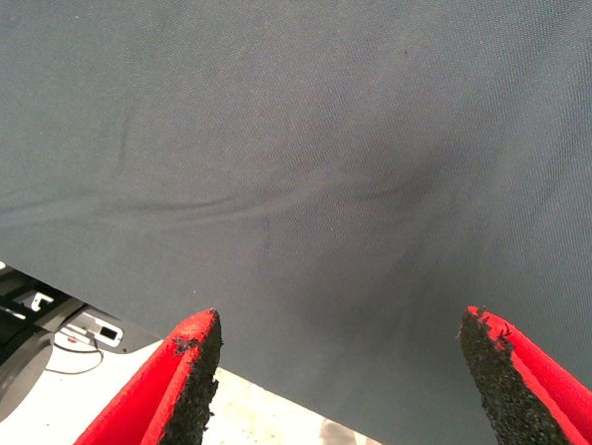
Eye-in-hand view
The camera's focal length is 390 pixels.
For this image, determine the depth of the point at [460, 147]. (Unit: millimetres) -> Close to 169 mm.
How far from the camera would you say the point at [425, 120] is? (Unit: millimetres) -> That's 166 mm.
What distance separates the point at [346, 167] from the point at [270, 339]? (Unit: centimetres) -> About 10.5 cm apart.
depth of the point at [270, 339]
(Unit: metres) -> Looks like 0.214 m.
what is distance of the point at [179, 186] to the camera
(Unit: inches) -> Maybe 7.3 in.
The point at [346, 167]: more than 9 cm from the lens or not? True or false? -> true
